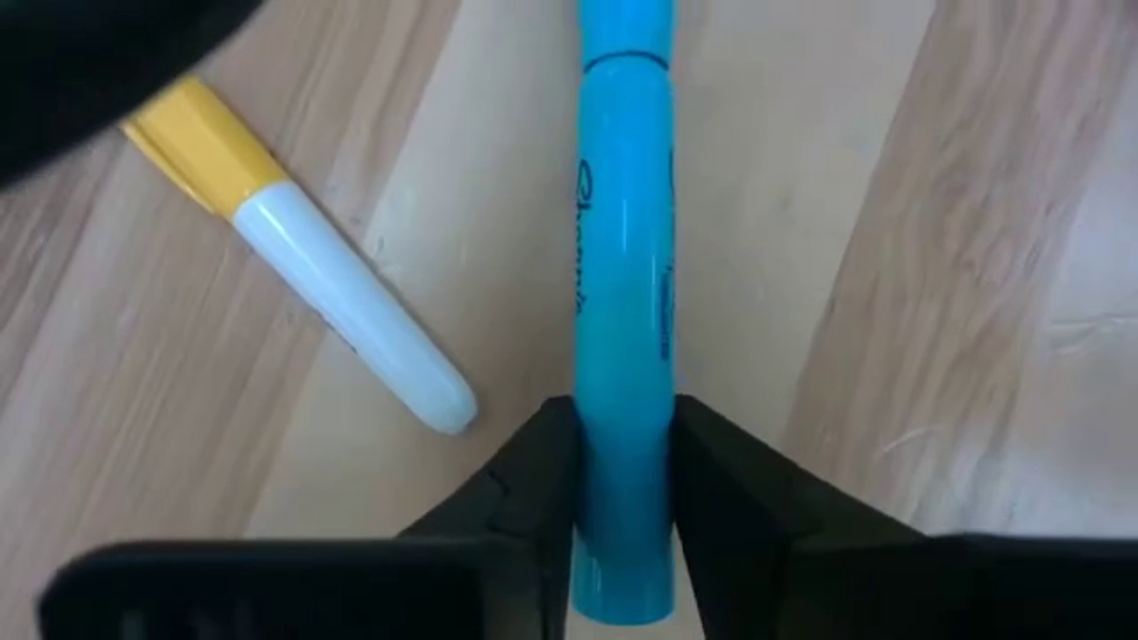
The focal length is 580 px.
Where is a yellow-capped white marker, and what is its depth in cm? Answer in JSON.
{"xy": [292, 267], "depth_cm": 8.8}
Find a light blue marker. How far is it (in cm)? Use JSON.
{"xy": [621, 304], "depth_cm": 9.0}
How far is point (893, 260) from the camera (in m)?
0.108
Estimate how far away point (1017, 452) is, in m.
0.112
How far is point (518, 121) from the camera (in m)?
0.100
